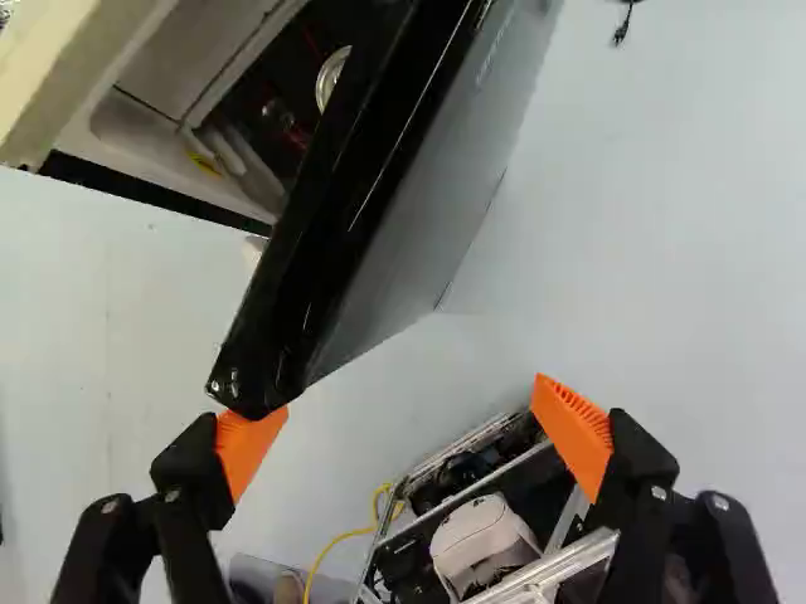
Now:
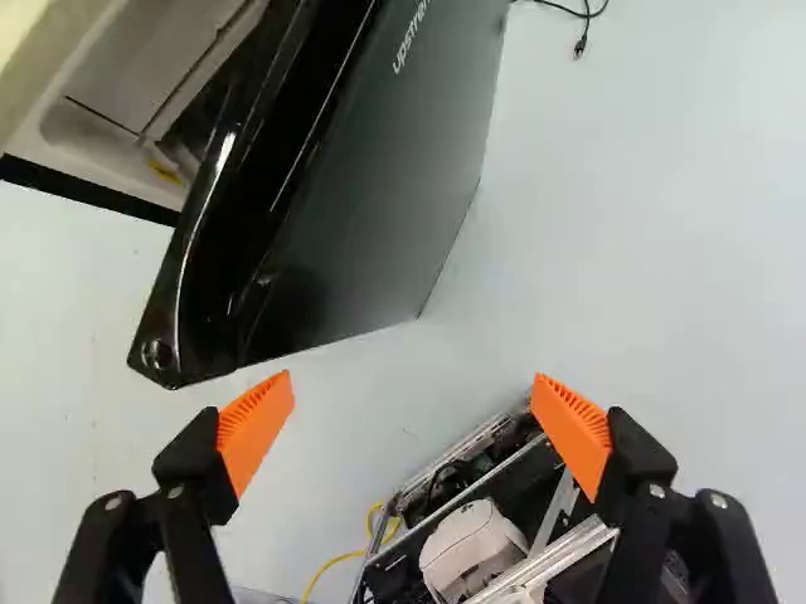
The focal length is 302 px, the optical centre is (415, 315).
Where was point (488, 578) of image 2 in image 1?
[497, 571]
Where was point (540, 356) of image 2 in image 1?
[554, 355]
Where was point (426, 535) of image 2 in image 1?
[436, 524]
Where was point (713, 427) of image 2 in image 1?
[720, 434]
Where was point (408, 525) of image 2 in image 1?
[415, 509]
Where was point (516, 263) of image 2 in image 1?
[537, 259]
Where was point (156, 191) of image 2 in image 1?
[198, 185]
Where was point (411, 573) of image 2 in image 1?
[420, 557]
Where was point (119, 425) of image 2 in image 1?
[134, 398]
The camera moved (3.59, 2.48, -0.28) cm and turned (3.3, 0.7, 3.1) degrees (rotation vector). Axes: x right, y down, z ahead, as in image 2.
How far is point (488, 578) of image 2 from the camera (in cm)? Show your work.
In image 1: (497, 571)
Lens distortion: small
Without the rotation = (497, 571) rotated by (-3.3, -0.7, -3.1) degrees = (512, 596)
Parallax in x = 512 - 488 = 24 px
Pixels from centre = 512 - 415 = 97 px
Depth = (focal length * move right - pixels from centre * move ahead) / parallax = (302 * 3.59 - 97 * (-0.28)) / 24 = (1084.18 - (-27.16)) / 24 = 1111.34 / 24 = 46.3 cm
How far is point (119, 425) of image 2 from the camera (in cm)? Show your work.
In image 1: (134, 398)
Lens distortion: too large to triangulate
Estimated depth ~ 102.1 cm
